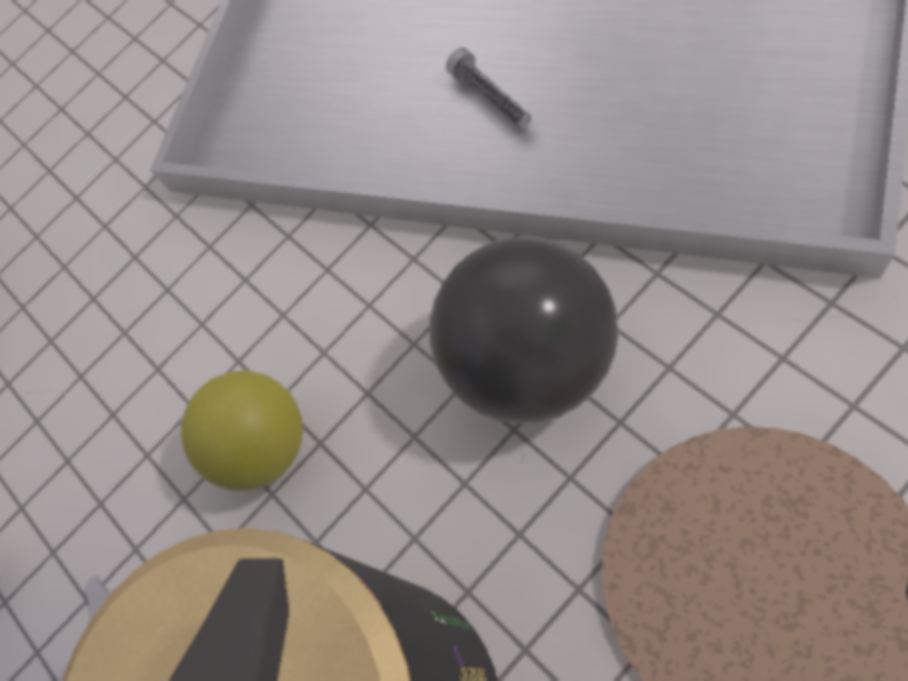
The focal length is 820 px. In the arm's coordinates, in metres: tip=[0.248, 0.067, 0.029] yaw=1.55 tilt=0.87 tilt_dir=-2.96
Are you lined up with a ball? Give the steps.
Ball: at (523, 330)
Going straight down, the gripper lands at: (618, 622)
Gap right in the image: about -0.015 m
Gap up in the image: about 0.073 m
Image right, in the arm's axes = (cos(yaw), sin(yaw)) = (cos(1.55), sin(1.55)) = (0.021, 1.000)
Image up, in the arm's axes = (-sin(yaw), cos(yaw)) = (-1.000, 0.021)
Move = gap right * image right + gap up * image up = -0.015 * (0.021, 1.000) + 0.073 * (-1.000, 0.021) = (-0.073, -0.013) m
New position = tip + move = (0.248, 0.067) + (-0.073, -0.013) = (0.175, 0.054) m
Distance to move = sqrt((-0.073)^2 + (-0.013)^2) = 0.074 m
Lined up (within 0.02 m)? 0.074 >= 0.02, so no
